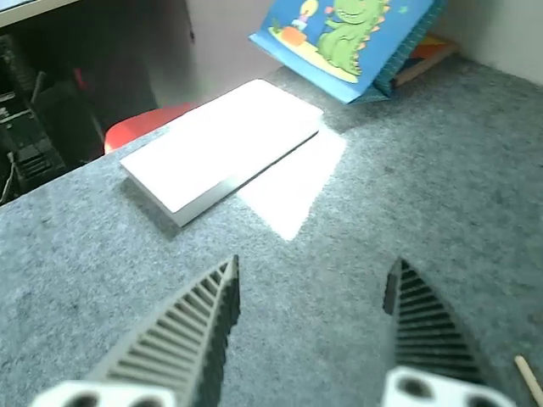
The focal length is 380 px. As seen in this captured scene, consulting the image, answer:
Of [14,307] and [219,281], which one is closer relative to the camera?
[219,281]

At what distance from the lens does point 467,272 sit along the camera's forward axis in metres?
0.286

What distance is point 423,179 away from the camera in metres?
0.353

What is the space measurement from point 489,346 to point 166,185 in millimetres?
280

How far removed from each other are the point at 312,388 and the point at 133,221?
21.4 cm

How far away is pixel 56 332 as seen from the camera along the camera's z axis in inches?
11.34

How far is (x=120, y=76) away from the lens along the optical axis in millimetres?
1037

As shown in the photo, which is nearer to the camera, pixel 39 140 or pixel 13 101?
pixel 13 101

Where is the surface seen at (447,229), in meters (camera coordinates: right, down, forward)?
(0.145, 0.021, 0.314)

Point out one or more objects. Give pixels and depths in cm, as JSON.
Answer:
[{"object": "blue dinosaur bag", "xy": [348, 38], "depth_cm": 41.7}, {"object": "flat white box", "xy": [225, 148], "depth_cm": 37.9}]

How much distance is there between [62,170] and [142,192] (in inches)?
48.26

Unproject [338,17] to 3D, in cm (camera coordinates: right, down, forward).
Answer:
(7.6, -20.9, 43.0)

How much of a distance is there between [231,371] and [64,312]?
144 millimetres

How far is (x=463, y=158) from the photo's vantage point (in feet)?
1.200

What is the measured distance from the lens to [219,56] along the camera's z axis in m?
1.016

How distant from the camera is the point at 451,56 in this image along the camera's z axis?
48.9 centimetres

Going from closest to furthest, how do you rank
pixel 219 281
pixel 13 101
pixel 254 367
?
1. pixel 219 281
2. pixel 254 367
3. pixel 13 101

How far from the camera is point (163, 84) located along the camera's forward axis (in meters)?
1.155
